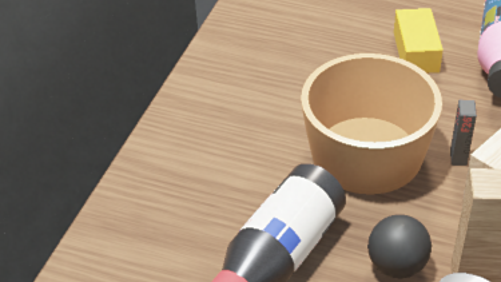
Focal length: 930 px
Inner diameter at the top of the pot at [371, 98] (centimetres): 9
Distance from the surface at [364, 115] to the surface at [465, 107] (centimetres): 9
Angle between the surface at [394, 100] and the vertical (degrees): 9
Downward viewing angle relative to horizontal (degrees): 44
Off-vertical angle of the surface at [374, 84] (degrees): 8
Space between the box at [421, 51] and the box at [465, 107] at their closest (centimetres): 9
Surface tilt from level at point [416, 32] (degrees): 0
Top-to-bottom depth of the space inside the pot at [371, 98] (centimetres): 5
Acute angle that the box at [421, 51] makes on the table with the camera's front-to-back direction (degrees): 1
